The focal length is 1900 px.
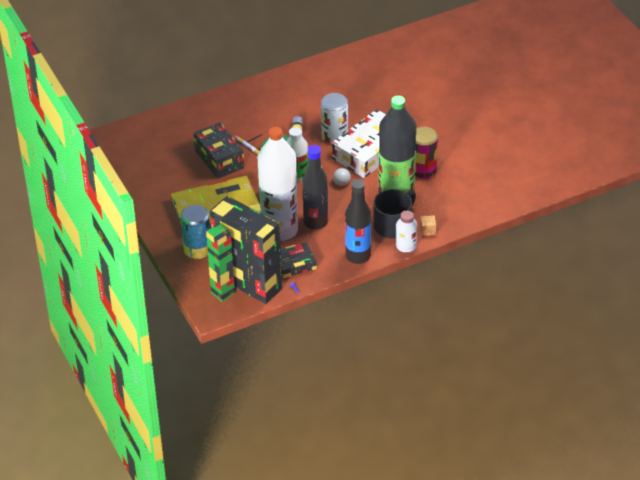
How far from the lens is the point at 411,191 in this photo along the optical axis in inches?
179.21

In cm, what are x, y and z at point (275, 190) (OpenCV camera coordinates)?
(-10.3, -11.5, 441.5)

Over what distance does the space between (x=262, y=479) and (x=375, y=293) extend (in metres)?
0.718

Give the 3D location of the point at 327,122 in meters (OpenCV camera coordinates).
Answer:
(0.019, -0.291, 4.718)

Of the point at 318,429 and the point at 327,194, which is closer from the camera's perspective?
the point at 327,194

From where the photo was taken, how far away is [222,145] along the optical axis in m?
4.680

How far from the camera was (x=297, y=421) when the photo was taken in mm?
5013

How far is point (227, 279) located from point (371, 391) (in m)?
0.862

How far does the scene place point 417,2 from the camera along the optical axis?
6263 mm

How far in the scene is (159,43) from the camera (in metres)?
6.133

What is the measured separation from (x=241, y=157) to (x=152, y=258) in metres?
0.367

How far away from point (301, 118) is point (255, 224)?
2.030 ft

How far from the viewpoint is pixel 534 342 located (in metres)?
5.197

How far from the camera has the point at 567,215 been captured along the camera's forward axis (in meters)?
5.545

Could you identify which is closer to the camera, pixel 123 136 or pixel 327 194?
pixel 327 194

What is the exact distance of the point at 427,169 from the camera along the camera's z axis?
464.8 centimetres
